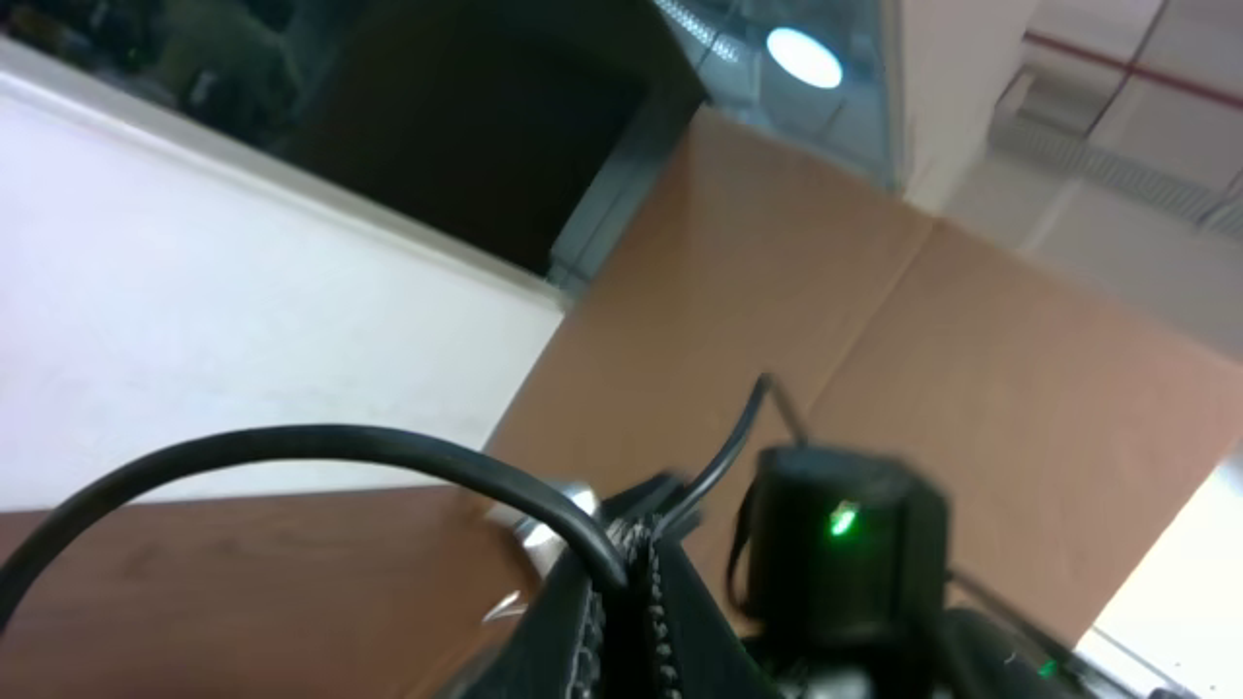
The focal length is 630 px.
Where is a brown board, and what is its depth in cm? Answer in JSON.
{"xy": [956, 362], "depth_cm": 81.4}
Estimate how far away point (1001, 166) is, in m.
2.915
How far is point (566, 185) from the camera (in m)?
1.070
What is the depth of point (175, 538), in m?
0.642
